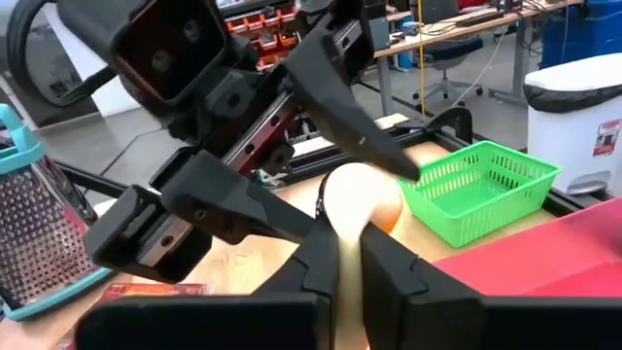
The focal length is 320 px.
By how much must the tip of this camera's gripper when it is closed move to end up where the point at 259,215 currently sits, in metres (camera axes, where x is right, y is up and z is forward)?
(-0.033, 0.003, 0.022)

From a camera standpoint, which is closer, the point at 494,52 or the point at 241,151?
the point at 241,151

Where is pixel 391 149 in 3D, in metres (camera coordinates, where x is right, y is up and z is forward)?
(0.032, 0.012, 0.128)

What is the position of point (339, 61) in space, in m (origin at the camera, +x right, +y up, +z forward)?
(0.014, 0.061, 0.165)

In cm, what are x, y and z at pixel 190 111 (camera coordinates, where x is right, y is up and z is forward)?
(-5.9, 3.2, 15.2)

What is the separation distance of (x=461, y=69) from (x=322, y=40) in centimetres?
377.3

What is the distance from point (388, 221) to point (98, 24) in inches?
5.05

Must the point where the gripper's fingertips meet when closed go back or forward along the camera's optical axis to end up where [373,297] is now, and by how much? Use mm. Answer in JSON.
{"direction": "back", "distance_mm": 33}

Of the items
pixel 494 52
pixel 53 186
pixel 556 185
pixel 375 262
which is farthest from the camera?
pixel 494 52

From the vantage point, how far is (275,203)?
5.18 inches

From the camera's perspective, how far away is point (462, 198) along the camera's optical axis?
428mm

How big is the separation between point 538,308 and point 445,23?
272.1 cm

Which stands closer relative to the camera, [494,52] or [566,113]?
[566,113]

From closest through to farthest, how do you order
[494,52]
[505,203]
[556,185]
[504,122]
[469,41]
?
[505,203] → [556,185] → [504,122] → [469,41] → [494,52]

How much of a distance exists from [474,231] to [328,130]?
0.27 m

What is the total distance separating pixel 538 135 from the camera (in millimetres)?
1457

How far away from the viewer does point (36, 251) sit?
1.350 ft

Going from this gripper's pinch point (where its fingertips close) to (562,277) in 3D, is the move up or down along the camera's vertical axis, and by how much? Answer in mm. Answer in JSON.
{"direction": "down", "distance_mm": 74}

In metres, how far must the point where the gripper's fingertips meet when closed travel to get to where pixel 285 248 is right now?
0.33

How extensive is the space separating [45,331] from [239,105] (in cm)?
45.0

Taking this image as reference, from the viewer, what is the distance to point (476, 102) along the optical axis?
2843 millimetres

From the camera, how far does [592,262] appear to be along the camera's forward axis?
0.29 metres

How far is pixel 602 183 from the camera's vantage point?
1511mm

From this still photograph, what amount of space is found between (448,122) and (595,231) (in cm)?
34.8

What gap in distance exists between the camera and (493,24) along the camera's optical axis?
6.796ft

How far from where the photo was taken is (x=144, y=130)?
4.03 m
